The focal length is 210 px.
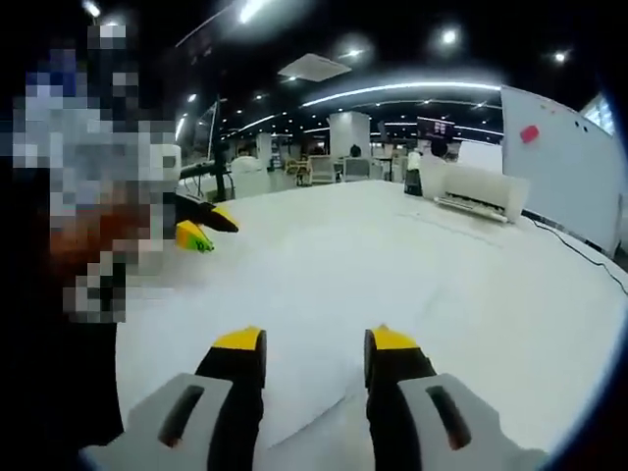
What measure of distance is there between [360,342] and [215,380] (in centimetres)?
12.0

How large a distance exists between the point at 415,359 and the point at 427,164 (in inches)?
28.75

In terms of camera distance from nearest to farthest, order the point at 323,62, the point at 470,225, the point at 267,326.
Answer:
1. the point at 267,326
2. the point at 470,225
3. the point at 323,62

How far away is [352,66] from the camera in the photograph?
258.0cm

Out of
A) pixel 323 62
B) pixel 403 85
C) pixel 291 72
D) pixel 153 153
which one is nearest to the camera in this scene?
pixel 153 153

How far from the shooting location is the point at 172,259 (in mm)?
274

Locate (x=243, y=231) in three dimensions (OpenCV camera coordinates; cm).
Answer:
(-13.9, -1.4, 38.9)

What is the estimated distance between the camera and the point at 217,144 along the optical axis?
0.70 metres

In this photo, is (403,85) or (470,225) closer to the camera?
(470,225)

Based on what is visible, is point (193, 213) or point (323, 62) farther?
point (323, 62)

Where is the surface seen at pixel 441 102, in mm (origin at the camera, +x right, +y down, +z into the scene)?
(3144, -3386, 3590)

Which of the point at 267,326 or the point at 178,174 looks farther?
the point at 178,174

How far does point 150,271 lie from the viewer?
9.34 inches

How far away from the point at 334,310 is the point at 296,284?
0.192 feet

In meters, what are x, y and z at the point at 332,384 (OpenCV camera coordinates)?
(0.012, 0.097, 0.112)

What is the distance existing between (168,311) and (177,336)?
4.2cm

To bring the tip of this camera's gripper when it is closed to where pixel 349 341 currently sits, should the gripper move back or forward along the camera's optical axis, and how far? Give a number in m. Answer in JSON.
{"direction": "forward", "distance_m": 0.021}

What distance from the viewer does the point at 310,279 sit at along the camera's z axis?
0.772ft

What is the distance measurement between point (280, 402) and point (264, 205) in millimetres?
540

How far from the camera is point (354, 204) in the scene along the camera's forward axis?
0.58 meters

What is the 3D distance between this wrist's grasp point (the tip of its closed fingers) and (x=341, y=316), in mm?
53

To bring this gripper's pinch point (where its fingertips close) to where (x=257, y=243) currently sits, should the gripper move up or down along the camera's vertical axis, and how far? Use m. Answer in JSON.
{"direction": "up", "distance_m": 0.046}

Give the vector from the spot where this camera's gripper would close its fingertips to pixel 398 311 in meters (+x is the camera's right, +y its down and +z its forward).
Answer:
(0.069, 0.015, 0.051)

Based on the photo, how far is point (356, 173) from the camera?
3.04 metres

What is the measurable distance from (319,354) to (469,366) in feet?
0.40

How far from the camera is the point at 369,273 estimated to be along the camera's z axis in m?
0.24

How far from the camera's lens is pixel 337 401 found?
99mm
